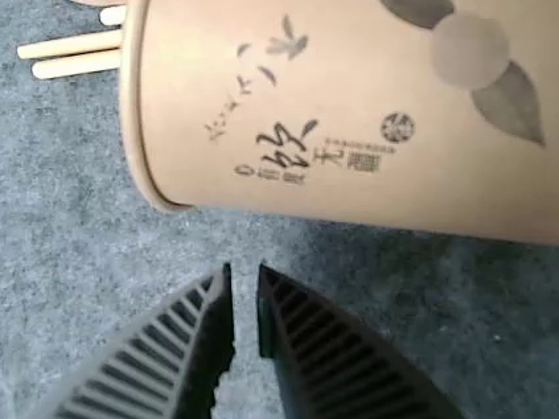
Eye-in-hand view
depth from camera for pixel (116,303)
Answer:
6.3 in
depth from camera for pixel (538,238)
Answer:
4.1 in
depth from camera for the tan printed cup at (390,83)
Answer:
3.6 in
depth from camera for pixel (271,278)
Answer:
5.0 in
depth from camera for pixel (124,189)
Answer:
6.6 in
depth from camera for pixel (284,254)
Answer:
6.0 in
